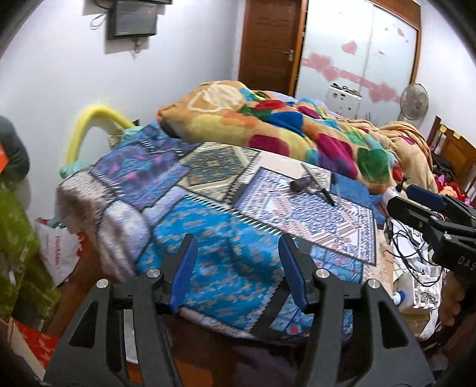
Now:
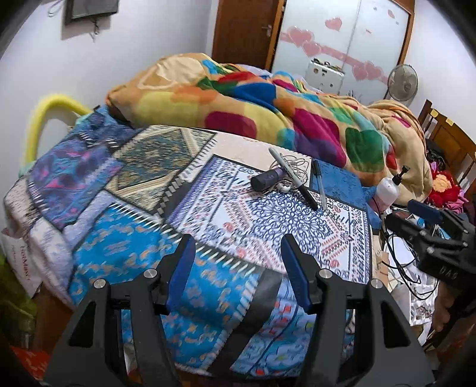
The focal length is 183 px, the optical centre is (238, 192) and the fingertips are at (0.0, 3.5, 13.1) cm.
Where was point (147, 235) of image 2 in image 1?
[219, 215]
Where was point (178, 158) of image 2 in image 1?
[234, 168]
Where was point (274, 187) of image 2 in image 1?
[305, 189]
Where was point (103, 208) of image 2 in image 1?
[179, 197]
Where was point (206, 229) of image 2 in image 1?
[262, 213]
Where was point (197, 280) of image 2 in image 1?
[257, 243]
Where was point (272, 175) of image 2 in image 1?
[303, 181]
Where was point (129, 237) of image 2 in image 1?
[205, 217]
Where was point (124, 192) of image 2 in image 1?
[195, 188]
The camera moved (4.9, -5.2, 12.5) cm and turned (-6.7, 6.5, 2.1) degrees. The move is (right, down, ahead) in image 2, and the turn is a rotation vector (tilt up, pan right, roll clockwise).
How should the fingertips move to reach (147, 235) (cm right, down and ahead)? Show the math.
Same point in image 1: (219, 215)
Lens distortion: too large to triangulate
Estimated depth: about 22.3 cm
Right of the camera: about -12.5 cm
Down from the camera: about 5.9 cm
Offset = (right, down, depth) - fingertips = (-12.5, 5.9, 22.3) - (0.0, 3.5, 13.1) = (-12.5, 2.4, 9.2) cm
If I closed now, would that point be between the fingertips? no
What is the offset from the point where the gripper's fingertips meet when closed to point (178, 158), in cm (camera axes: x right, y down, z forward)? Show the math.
Same point in image 1: (234, 168)
Lens distortion: too large to triangulate
Estimated depth: about 33.5 cm
Right of the camera: about -11.5 cm
Down from the camera: about -6.4 cm
Offset = (right, down, depth) - fingertips = (-11.5, -6.4, 33.5) - (0.0, 3.5, 13.1) = (-11.5, -9.9, 20.4) cm
If I closed now, would that point be between the fingertips? no
